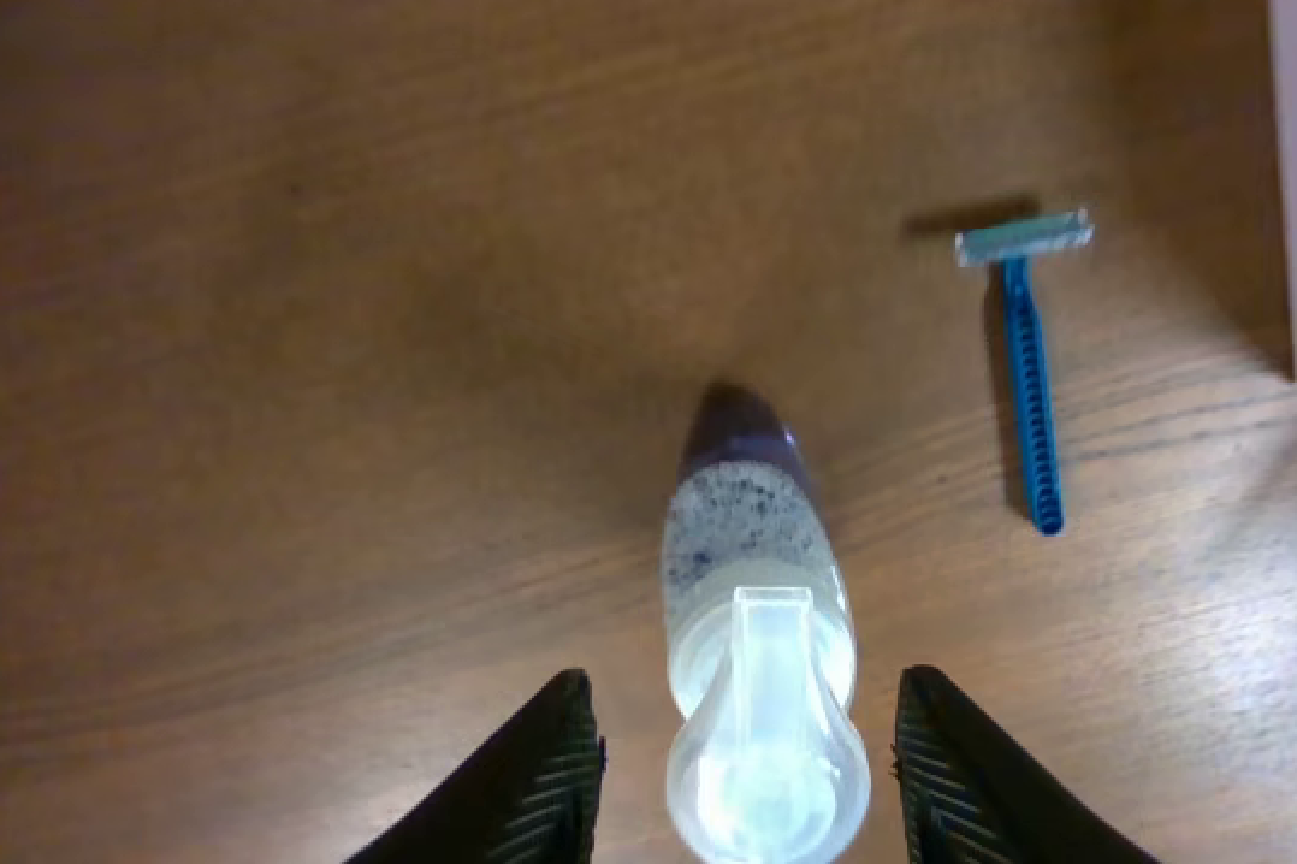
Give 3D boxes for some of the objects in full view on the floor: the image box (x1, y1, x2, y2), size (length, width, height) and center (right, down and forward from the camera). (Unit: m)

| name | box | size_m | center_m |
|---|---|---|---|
| blue razor | [955, 209, 1092, 537] | [0.111, 0.041, 0.018] | [0.128, -0.017, 0.258] |

